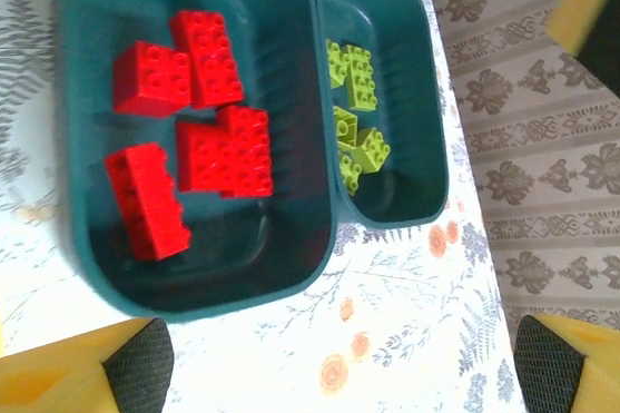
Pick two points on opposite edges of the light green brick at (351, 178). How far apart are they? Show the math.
True size ≈ 3.4 cm
Edge pixels: (349, 156), (353, 195)
Size in the image = sqrt((353 - 349)^2 + (195 - 156)^2) = 39 px
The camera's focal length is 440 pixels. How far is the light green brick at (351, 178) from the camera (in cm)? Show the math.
Depth = focal length * true size / size in the image = 440 * 3.4 / 39 = 38.4 cm
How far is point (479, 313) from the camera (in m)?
0.567
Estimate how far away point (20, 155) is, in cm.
22.5
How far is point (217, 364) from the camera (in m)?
0.290
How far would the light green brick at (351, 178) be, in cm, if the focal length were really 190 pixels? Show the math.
Depth = focal length * true size / size in the image = 190 * 3.4 / 39 = 16.6 cm
